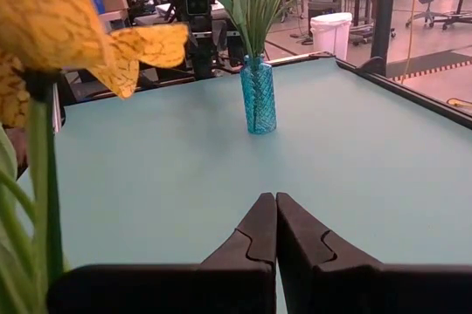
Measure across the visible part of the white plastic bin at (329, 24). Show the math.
Actual size: about 41.6 cm
Edge pixels: (311, 31), (348, 36)
Apparent size = sqrt((348 - 311)^2 + (36 - 31)^2) = 37 px
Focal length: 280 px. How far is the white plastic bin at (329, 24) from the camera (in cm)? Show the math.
Distance from the camera = focal length * actual size / apparent size = 280 * 41.6 / 37 = 314.8 cm
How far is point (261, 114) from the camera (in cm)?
49.8
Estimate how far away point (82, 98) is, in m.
0.77
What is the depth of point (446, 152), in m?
0.40
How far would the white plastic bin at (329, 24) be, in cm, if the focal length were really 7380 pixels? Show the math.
Distance from the camera = focal length * actual size / apparent size = 7380 * 41.6 / 37 = 8297.5 cm
